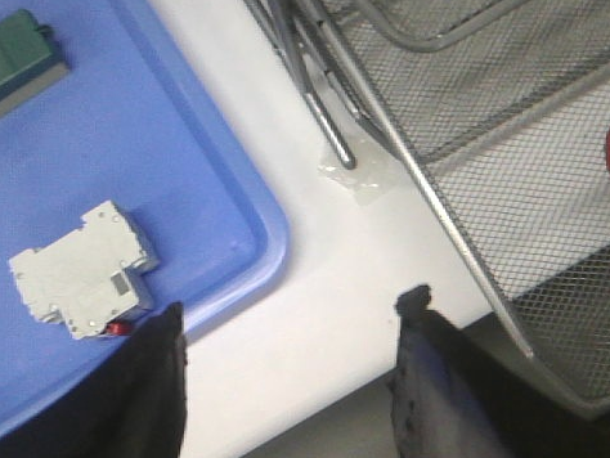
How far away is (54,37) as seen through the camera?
447mm

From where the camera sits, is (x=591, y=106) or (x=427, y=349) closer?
(x=427, y=349)

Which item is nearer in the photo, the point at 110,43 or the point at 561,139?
the point at 561,139

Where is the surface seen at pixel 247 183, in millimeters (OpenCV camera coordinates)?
(-36, -28, 389)

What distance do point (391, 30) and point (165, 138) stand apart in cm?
21.6

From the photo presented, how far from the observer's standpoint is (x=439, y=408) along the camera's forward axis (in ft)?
0.309

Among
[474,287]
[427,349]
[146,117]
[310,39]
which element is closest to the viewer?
[427,349]

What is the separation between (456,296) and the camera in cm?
40.2

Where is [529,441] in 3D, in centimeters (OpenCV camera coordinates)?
(2.5, 2.4, 7.3)

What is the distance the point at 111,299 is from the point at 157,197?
0.261ft

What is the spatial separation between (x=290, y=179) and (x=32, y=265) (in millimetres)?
169

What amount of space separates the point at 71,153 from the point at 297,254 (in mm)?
171

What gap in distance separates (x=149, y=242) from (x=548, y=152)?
0.868ft

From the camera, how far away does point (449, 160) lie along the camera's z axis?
0.417 meters

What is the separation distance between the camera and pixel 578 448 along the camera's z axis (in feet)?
0.236

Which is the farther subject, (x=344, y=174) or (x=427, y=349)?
(x=344, y=174)

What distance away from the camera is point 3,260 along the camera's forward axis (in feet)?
1.374

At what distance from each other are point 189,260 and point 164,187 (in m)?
0.053

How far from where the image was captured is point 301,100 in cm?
43.0

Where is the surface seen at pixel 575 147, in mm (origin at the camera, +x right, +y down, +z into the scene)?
(172, -52, 408)

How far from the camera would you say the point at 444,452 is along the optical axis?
0.301 ft

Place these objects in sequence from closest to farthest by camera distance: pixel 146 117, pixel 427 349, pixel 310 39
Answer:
pixel 427 349 < pixel 310 39 < pixel 146 117

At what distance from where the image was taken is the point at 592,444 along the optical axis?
73mm
